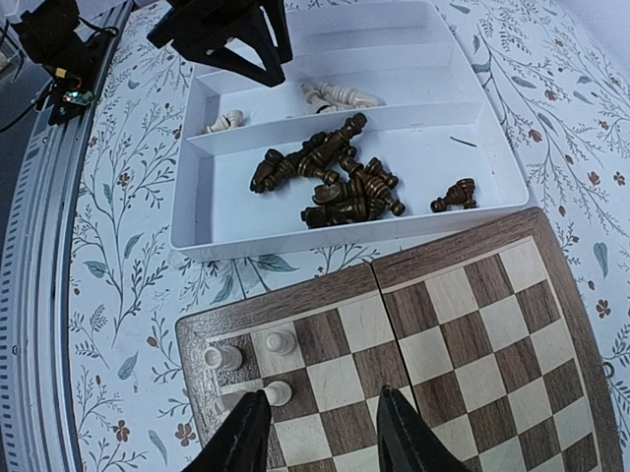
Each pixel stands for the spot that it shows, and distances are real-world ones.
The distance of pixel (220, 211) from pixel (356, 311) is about 14.0 cm.
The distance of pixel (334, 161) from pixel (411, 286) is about 12.3 cm.
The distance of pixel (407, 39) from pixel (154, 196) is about 31.7 cm.
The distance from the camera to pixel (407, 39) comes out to 32.8 cm.
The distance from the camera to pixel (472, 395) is 17.9 cm.
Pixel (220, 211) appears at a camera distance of 27.0 cm.
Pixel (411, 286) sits 20.9 cm from the camera.
